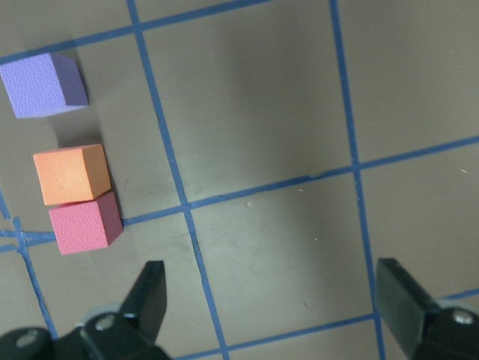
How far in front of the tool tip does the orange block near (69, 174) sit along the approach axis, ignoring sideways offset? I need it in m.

0.25

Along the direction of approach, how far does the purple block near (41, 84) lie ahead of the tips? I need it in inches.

9

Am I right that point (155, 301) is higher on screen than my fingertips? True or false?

false

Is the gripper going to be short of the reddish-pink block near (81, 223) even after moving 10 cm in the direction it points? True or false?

true

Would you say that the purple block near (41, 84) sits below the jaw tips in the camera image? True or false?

false

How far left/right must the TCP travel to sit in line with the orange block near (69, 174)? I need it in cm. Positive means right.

-22

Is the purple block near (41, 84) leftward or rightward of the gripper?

left

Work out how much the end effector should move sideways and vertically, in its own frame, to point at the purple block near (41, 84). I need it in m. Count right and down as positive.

(-0.24, -0.09)

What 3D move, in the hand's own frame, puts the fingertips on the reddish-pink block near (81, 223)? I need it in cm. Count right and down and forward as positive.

(-22, 7, 25)

